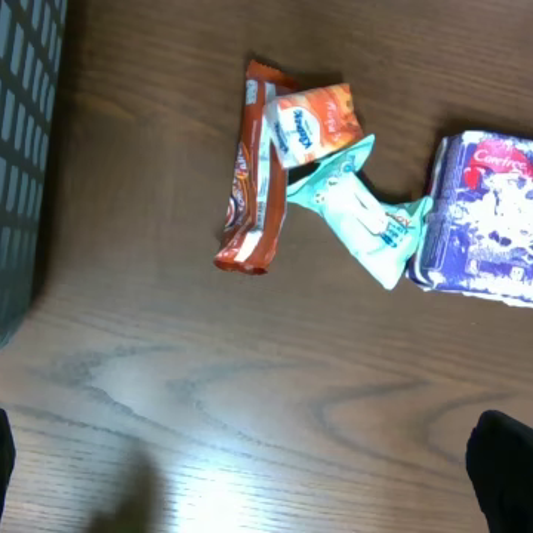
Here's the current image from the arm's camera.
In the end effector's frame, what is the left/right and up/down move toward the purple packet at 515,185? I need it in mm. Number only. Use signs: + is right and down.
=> 210, 31
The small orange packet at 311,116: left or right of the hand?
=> right
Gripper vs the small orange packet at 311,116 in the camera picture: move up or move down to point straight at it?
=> up
